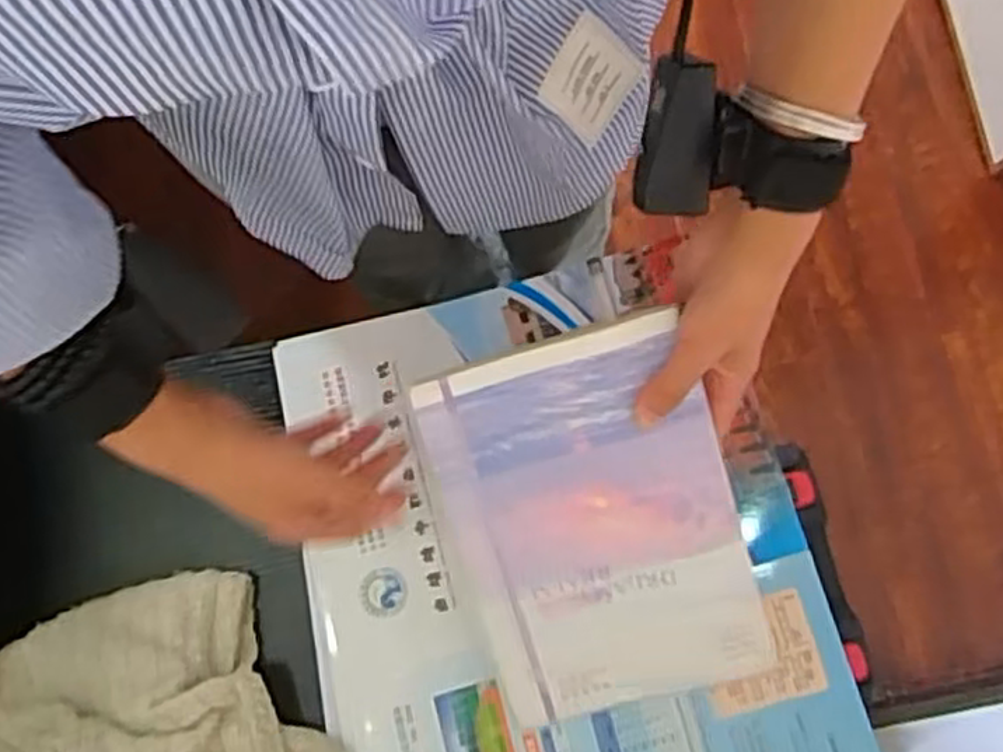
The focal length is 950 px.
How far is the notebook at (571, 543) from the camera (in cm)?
48.2
